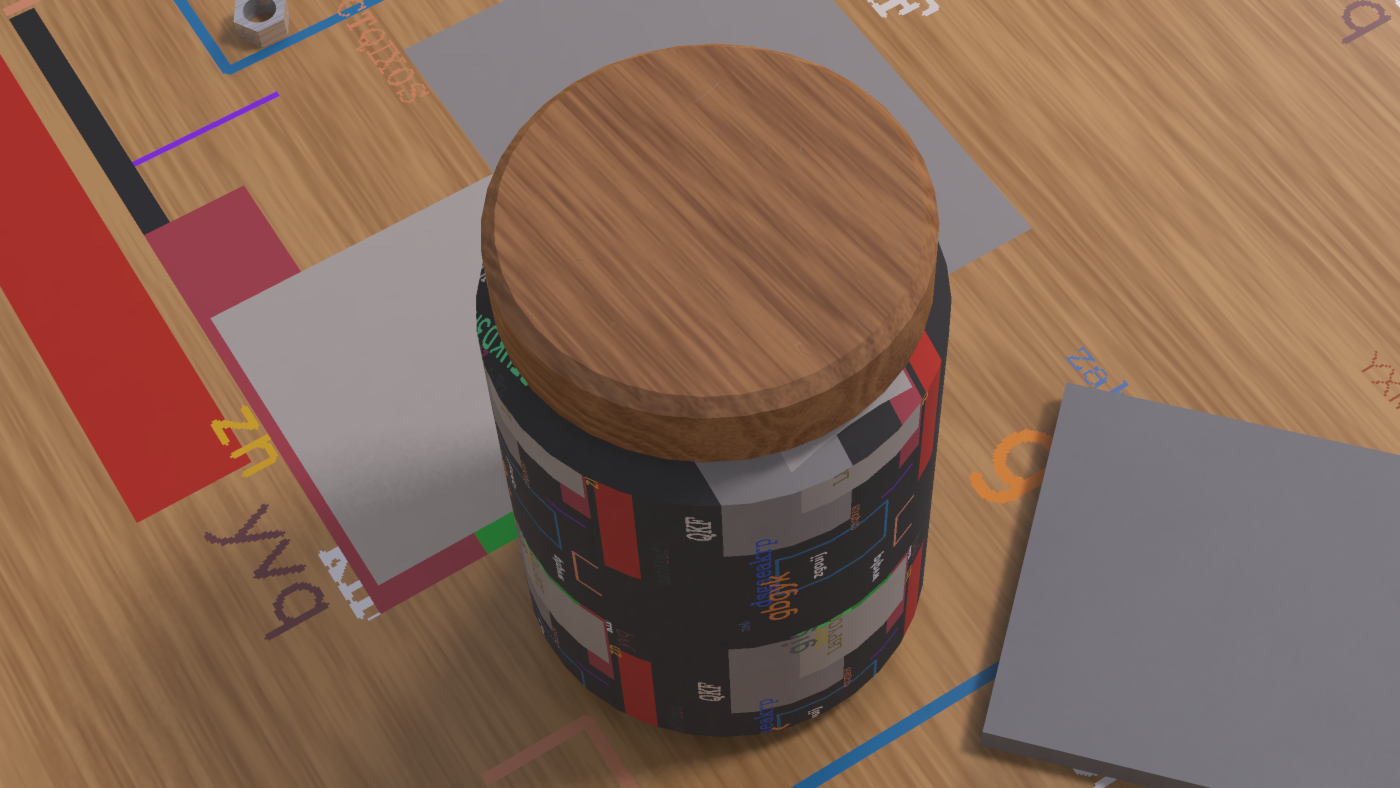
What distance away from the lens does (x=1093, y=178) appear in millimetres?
443

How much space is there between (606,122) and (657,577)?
0.064 metres

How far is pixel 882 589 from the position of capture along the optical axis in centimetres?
36.1

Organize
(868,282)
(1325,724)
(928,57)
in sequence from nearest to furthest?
(868,282) < (1325,724) < (928,57)

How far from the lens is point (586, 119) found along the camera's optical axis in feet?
1.069

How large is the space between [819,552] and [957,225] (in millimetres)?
120

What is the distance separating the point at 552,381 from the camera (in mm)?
310

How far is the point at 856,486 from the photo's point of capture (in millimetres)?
325

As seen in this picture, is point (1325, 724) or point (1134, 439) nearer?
point (1325, 724)

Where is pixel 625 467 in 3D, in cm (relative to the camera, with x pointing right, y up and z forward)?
(-1.0, -1.0, 31.8)

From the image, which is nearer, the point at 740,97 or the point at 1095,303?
the point at 740,97

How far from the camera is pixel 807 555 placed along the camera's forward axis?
33.4 cm

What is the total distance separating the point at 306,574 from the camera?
40.6 centimetres

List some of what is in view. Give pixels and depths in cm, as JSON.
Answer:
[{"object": "nut", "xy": [261, 29], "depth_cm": 46.1}]

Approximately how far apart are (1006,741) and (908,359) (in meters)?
0.089

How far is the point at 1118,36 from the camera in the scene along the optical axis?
0.461m

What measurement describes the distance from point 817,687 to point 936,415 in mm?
55

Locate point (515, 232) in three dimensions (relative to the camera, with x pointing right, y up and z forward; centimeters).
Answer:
(-2.4, 2.1, 31.6)
